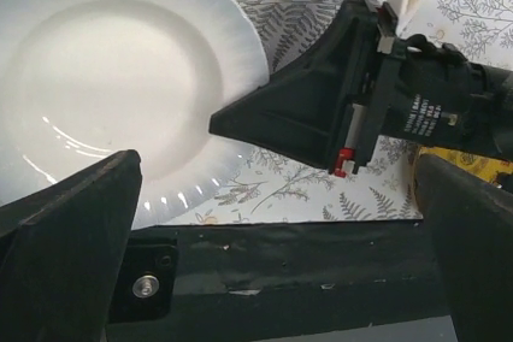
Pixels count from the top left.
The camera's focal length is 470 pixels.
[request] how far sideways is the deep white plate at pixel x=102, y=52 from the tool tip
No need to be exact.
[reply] Around 4 in to the left.
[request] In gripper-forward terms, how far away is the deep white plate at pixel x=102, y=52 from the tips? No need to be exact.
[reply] Still 5 in.
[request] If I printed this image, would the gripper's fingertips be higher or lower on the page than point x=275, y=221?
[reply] In the image, the gripper's fingertips appear higher than point x=275, y=221.
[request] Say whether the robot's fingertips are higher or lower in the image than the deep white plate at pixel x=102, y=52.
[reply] The robot's fingertips are lower in the image.
